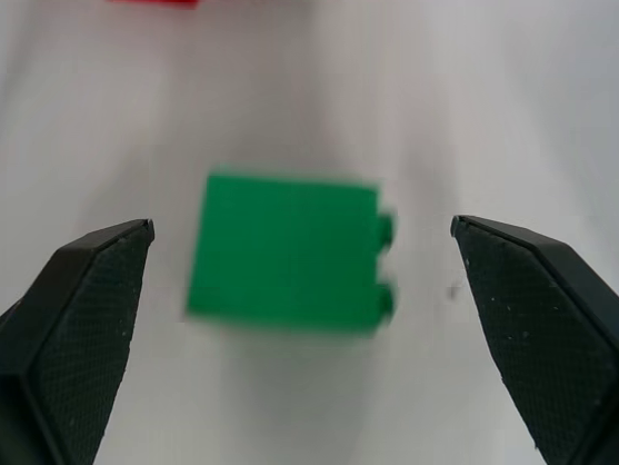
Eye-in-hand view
Prompt: I'm wondering whether the green block seen at (287, 253) is less wide than 1.9 centimeters.
a: Yes
b: No
Response: b

Prompt: What is the distance between the camera and the green block seen at (287, 253)?
a: 9.8 centimeters
b: 19.1 centimeters
Response: a

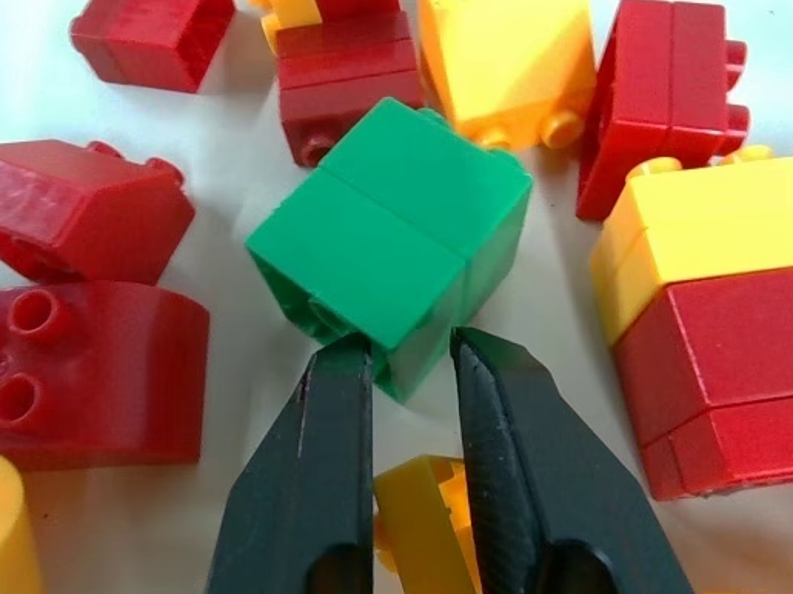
Prompt: What is the distance between the camera and the green block seen at (388, 246)?
a: 9.9 centimeters
b: 20.2 centimeters
Response: a

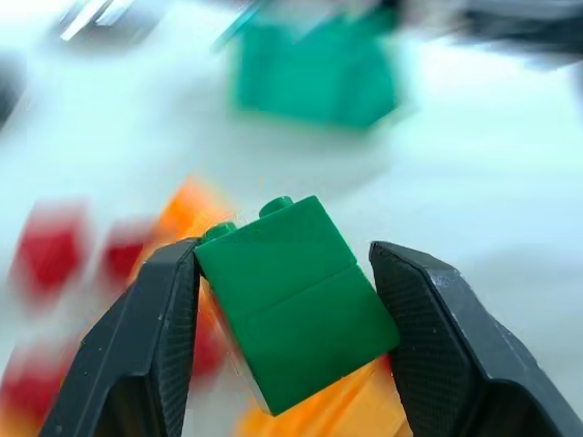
Prompt: What is the distance between the camera and the green block seen at (308, 319)?
a: 8.7 centimeters
b: 16.6 centimeters
Response: a

